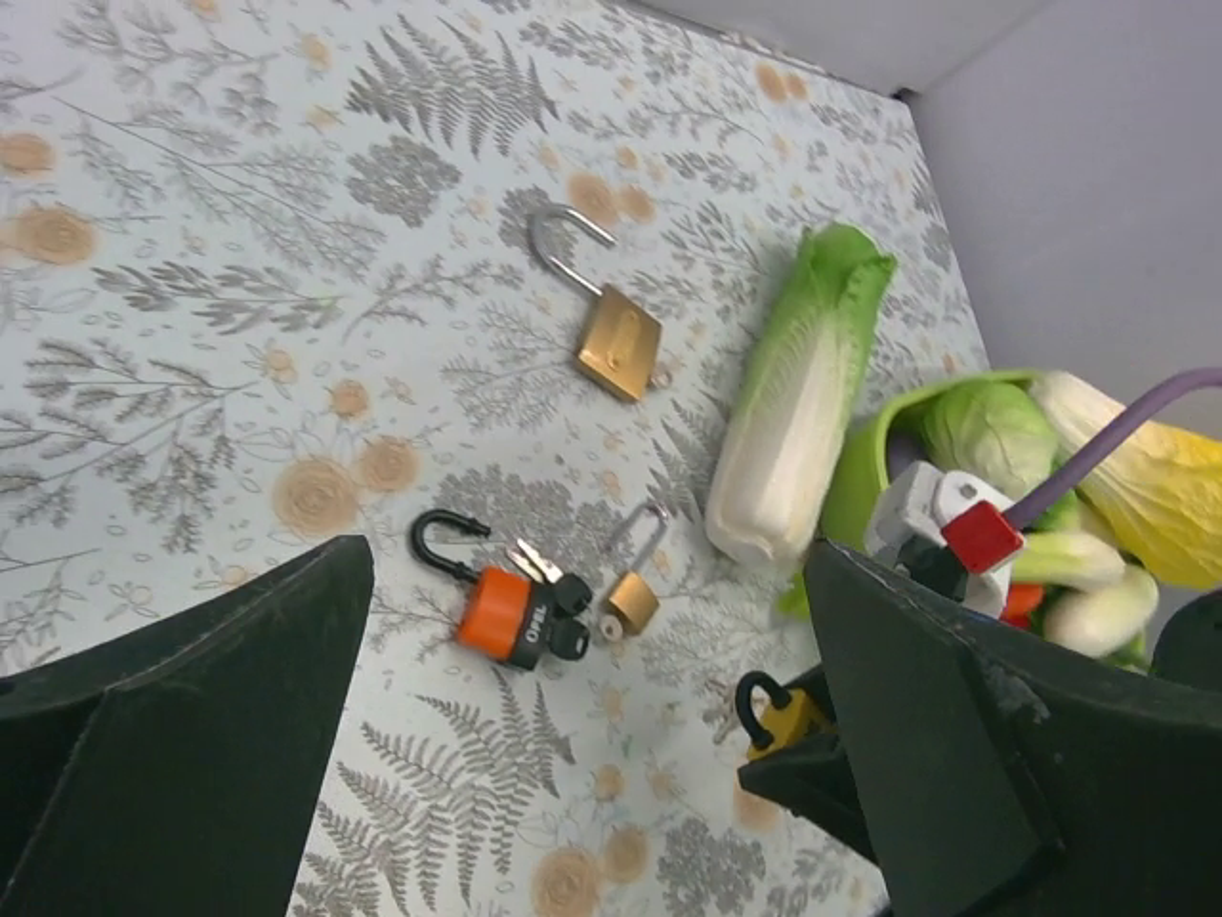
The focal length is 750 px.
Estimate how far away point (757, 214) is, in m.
0.63
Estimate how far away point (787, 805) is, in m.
0.35
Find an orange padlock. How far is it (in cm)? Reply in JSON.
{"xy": [501, 616], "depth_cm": 37.8}
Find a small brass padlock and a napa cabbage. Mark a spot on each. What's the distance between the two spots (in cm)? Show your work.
Small brass padlock: at (632, 602), depth ~ 43.9 cm
Napa cabbage: at (793, 411), depth ~ 48.2 cm
Offset across the image ~ 15.6 cm
Depth offset = 48.2 - 43.9 = 4.3 cm
Total distance = sqrt(offset across the image**2 + depth offset**2) = sqrt(15.6**2 + 4.3**2) = 16.2 cm
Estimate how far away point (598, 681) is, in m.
0.43
